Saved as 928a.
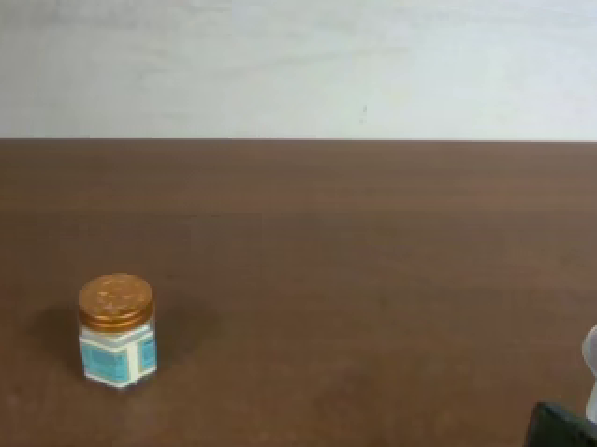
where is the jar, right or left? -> Left.
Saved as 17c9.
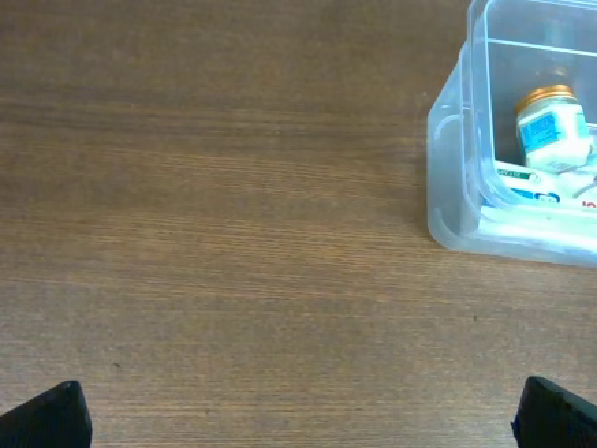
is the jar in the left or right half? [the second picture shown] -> Right.
